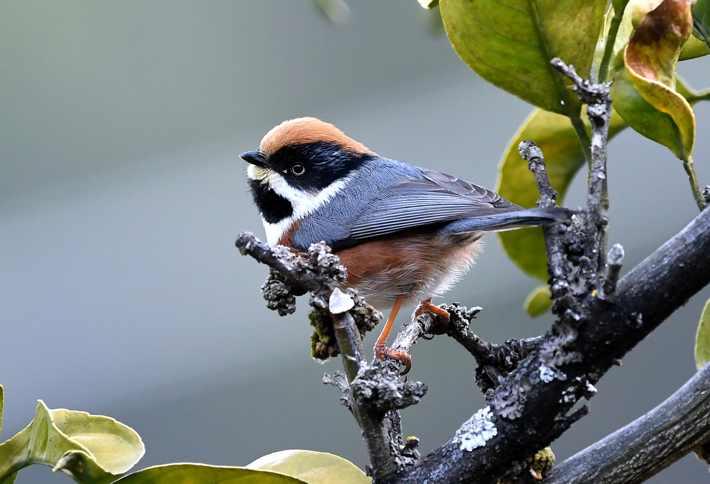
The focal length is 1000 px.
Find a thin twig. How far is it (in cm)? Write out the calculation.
Location: (599, 164)
Edge pixels: (588, 81), (601, 272)
Span in the image = sqrt((601 - 588)^2 + (272 - 81)^2) = 191 px
Physical span: about 5.6 cm
Depth = focal length * physical span / span in the image = 1000 * 5.6 / 191 = 29.3 cm
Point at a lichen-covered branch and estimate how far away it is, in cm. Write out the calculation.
Location: (348, 332)
Edge pixels: (248, 232), (412, 462)
Span in the image = sqrt((412 - 248)^2 + (462 - 232)^2) = 282 px
Physical span: about 8.3 cm
Depth = focal length * physical span / span in the image = 1000 * 8.3 / 282 = 29.4 cm
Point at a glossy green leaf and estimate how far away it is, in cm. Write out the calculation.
Location: (205, 476)
Edge pixels: (118, 479), (303, 482)
Span in the image = sqrt((303 - 118)^2 + (482 - 479)^2) = 185 px
Physical span: about 5.3 cm
Depth = focal length * physical span / span in the image = 1000 * 5.3 / 185 = 28.6 cm
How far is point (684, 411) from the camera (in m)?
0.291
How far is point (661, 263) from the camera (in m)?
0.278
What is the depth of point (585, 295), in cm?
28.1
